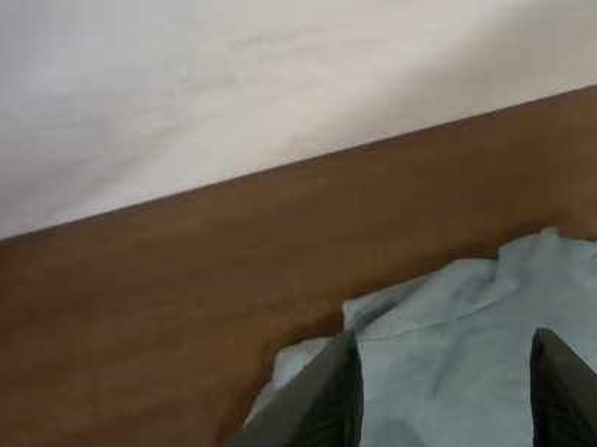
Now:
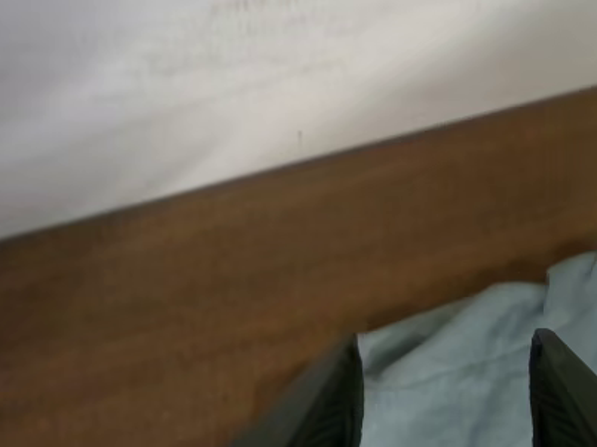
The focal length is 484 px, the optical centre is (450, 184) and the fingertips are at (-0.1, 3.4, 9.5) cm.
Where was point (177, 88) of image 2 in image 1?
[199, 103]
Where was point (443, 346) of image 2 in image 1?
[413, 308]
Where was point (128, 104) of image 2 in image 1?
[161, 115]
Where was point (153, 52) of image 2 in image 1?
[187, 76]
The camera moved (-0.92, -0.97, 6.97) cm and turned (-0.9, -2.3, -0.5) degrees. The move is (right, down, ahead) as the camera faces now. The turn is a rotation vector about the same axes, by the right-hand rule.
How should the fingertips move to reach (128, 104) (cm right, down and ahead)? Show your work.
Same point in image 1: (161, 115)
Lens distortion: small
With the camera's turn undone = (161, 115) rotated by (0.9, 2.3, 0.5) degrees = (187, 106)
Parallax in x = 187 − 128 = 59 px
Pixels from centre = 187 − 450 = -263 px
Depth = (focal length × move right − pixels from centre × move ahead) / parallax = (484 × (-0.92) − (-263) × 6.97) / 59 = (-445.28 − (-1833.11)) / 59 = 1387.83 / 59 = 23.5 cm
Right of the camera = (x − centre x) × depth / focal length = (128 − 450) × 23.5 / 484 = -15.6 cm
Down from the camera = (y − centre y) × depth / focal length = (104 − 184) × 23.5 / 484 = -3.9 cm
Offset = (right, down, depth) − fingertips = (-15.6, -3.9, 23.5) − (-0.1, 3.4, 9.5) = (-15.5, -7.3, 14.0) cm
Between the fingers? no
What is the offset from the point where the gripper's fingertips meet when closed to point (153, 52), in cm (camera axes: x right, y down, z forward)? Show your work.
Same point in image 1: (187, 76)
Lens distortion: small
With the camera's turn undone = (187, 76) rotated by (0.9, 2.3, 0.5) degrees = (212, 68)
Parallax in x = 212 − 153 = 59 px
Pixels from centre = 212 − 450 = -238 px
Depth = (focal length × move right − pixels from centre × move ahead) / parallax = (484 × (-0.92) − (-238) × 6.97) / 59 = (-445.28 − (-1658.86)) / 59 = 1213.58 / 59 = 20.6 cm
Right of the camera = (x − centre x) × depth / focal length = (153 − 450) × 20.6 / 484 = -12.6 cm
Down from the camera = (y − centre y) × depth / focal length = (52 − 184) × 20.6 / 484 = -5.6 cm
Offset = (right, down, depth) − fingertips = (-12.6, -5.6, 20.6) − (-0.1, 3.4, 9.5) = (-12.5, -9.0, 11.1) cm
Between the fingers? no
